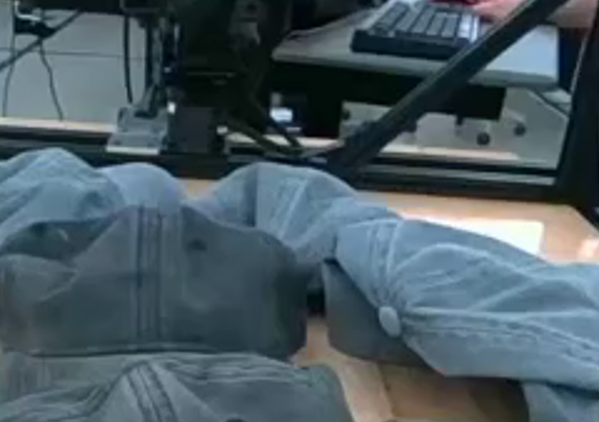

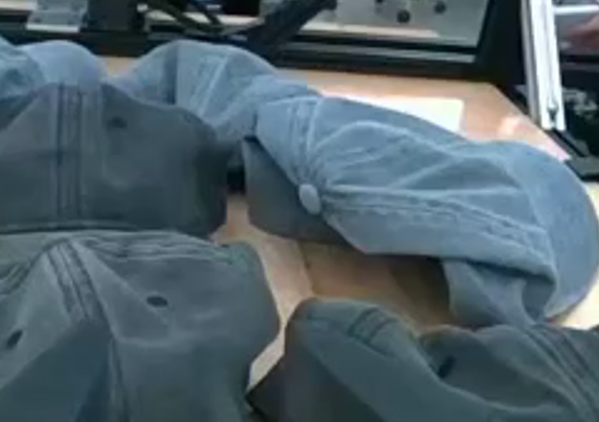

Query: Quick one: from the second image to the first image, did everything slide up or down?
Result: down
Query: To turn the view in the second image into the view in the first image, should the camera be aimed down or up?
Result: up
